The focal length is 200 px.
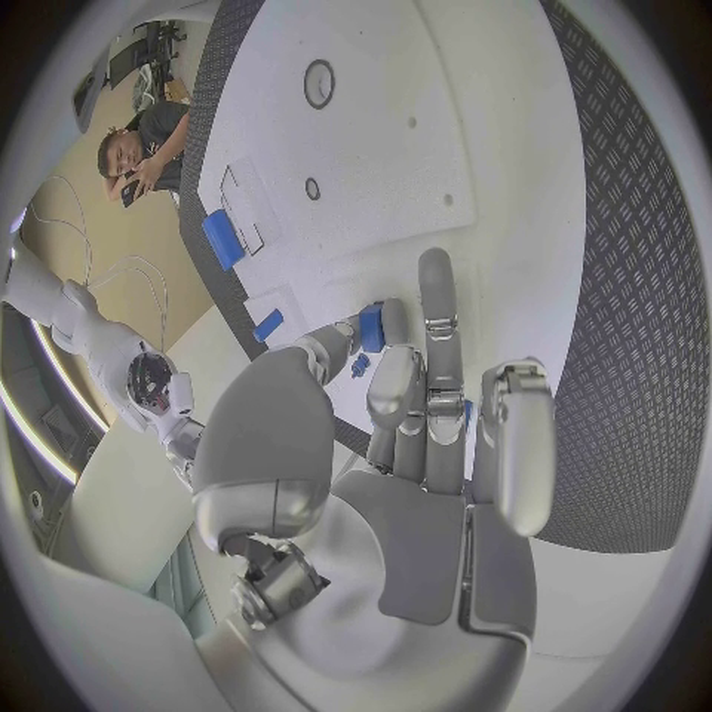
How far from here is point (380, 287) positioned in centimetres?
12.5

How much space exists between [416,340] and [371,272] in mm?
47

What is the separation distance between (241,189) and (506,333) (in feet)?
0.671

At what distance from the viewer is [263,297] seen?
0.235 metres

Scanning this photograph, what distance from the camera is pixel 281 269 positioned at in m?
0.187

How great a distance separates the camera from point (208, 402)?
1228mm

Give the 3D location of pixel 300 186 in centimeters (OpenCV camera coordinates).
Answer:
(-3.9, -9.2, 11.0)

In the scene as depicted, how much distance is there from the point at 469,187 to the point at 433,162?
0.66 inches

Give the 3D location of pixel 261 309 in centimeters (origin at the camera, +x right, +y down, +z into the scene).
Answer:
(-13.6, -5.7, 25.8)

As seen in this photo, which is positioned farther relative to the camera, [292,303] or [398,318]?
[292,303]

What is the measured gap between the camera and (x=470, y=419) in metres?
0.144

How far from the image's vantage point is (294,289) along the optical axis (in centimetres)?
19.4

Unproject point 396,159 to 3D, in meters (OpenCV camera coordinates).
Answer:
(0.017, -0.071, 0.071)

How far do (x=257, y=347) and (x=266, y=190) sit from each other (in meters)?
0.359

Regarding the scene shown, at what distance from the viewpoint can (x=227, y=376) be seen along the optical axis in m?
1.365

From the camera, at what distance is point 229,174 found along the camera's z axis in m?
0.119

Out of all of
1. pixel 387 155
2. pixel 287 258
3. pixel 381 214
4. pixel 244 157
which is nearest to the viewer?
pixel 387 155

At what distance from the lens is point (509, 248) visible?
0.225 feet

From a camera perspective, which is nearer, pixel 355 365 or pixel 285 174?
pixel 285 174

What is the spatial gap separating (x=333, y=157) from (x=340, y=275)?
0.066 meters

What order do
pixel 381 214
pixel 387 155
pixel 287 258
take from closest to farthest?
1. pixel 387 155
2. pixel 381 214
3. pixel 287 258

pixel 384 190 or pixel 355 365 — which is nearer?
pixel 384 190

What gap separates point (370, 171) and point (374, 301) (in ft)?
0.224
